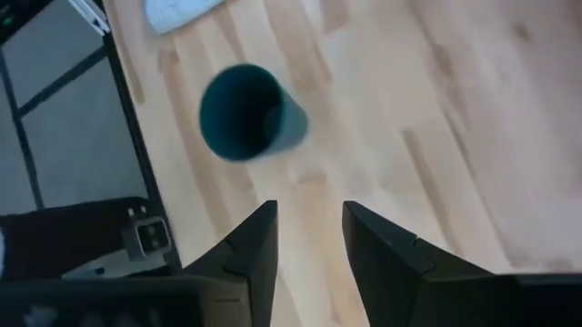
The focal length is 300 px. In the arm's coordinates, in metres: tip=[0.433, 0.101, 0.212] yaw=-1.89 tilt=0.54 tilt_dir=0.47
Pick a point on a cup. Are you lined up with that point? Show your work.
Cup: at (246, 112)
Spot straight below the gripper: (381, 184)
Error right in the image ~ -0.130 m
Error up in the image ~ 0.076 m
Image right, in the arm's axes = (cos(yaw), sin(yaw)) = (cos(-1.89), sin(-1.89)) = (-0.314, -0.949)
Image up, in the arm's axes = (-sin(yaw), cos(yaw)) = (0.949, -0.314)
Move = error right * image right + error up * image up = -0.130 * (-0.314, -0.949) + 0.076 * (0.949, -0.314) = (0.113, 0.100) m
Goal = tip + move = (0.433, 0.101) + (0.113, 0.100) = (0.546, 0.201) m
Distance to move = sqrt(0.113**2 + 0.100**2) = 0.151 m
Lined up (within 0.02 m)? 0.151 >= 0.02, so no
